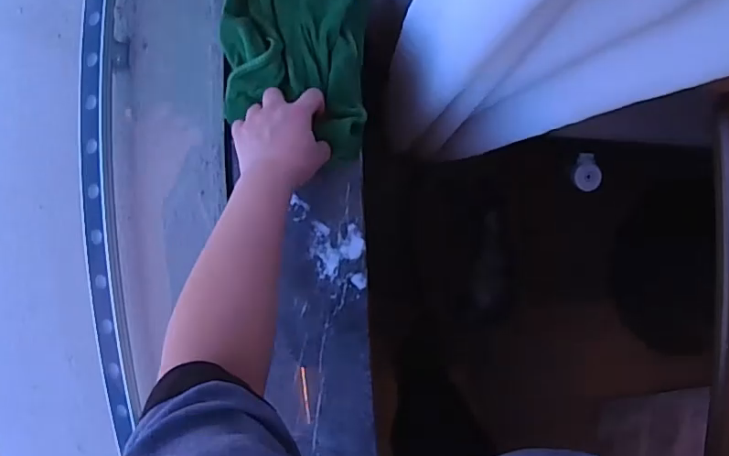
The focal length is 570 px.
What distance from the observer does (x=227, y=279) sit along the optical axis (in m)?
0.38

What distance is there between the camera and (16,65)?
26.50 inches

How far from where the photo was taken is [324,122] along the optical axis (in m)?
0.55

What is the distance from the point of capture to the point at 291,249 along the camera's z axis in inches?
23.69

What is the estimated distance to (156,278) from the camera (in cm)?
65.8

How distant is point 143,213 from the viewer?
0.66 m

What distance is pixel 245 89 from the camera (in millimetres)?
562

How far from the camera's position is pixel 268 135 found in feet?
1.64

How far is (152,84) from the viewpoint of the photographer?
0.65m
